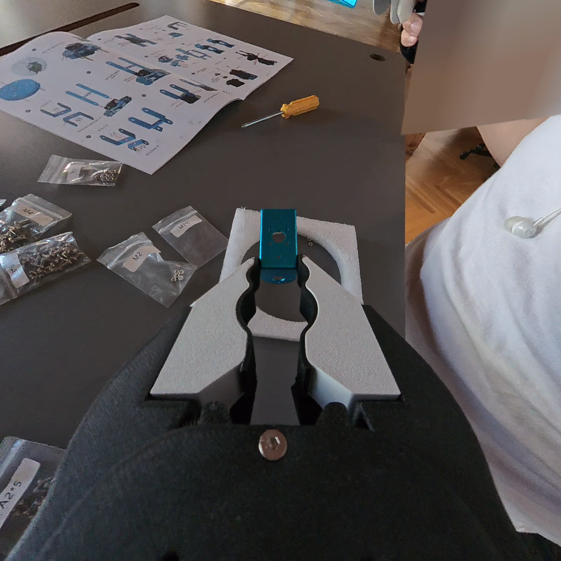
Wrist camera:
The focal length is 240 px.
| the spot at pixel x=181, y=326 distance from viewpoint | 0.085 m |
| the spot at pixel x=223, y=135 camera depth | 0.301 m |
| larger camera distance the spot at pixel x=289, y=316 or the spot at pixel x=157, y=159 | the spot at pixel x=157, y=159 |
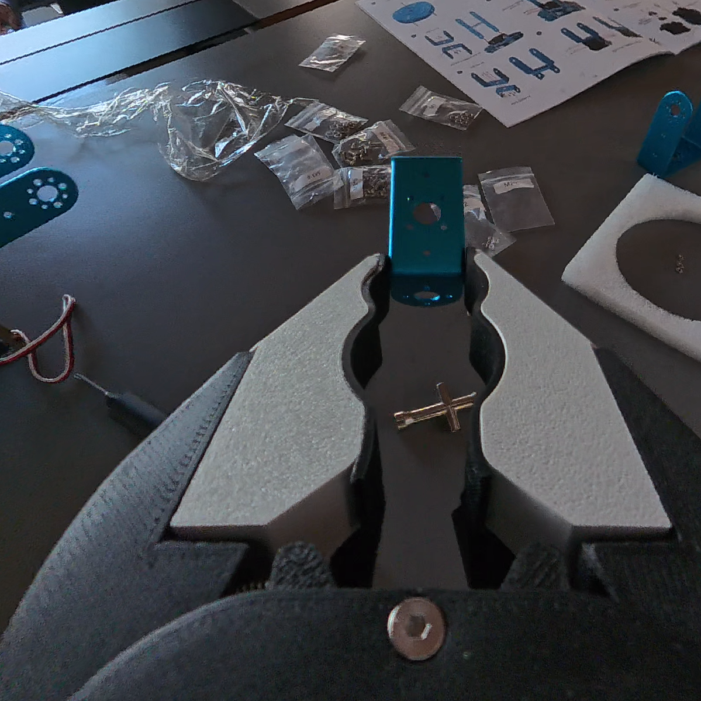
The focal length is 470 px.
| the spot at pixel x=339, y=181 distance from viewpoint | 0.350 m |
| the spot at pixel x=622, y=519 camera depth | 0.062 m |
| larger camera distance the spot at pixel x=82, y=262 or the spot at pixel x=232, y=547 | the spot at pixel x=82, y=262 |
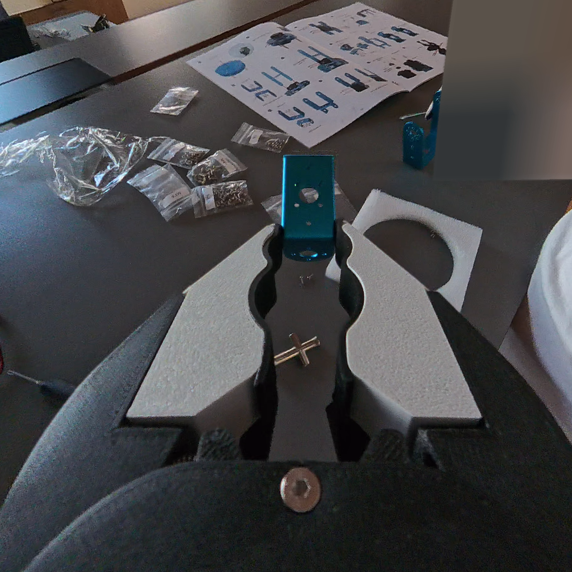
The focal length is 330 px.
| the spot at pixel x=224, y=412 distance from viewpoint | 0.071 m |
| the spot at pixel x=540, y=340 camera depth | 0.269 m |
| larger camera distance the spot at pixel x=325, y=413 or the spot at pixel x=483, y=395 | the spot at pixel x=325, y=413 |
